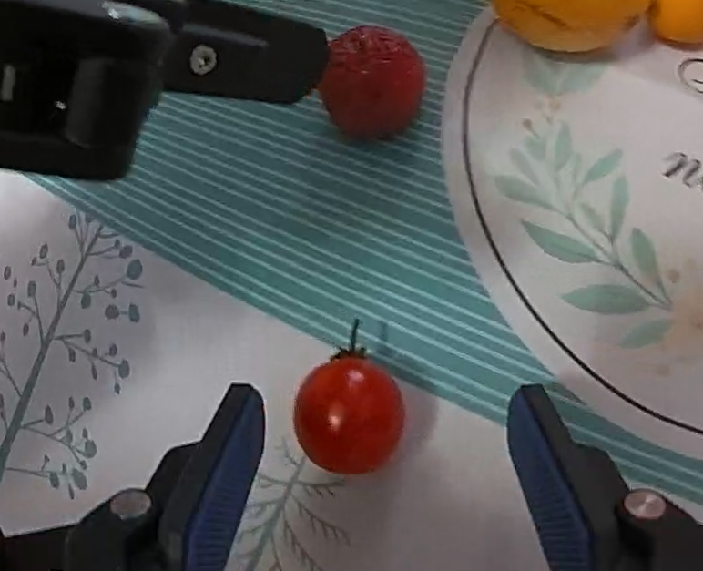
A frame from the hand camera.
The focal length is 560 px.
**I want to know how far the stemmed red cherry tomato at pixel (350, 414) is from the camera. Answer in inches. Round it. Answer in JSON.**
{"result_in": 5}

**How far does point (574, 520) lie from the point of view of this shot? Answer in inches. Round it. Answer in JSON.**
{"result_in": 3}

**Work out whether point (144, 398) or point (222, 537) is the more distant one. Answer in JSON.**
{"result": "point (144, 398)"}

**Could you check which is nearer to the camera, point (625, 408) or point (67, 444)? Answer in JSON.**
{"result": "point (625, 408)"}

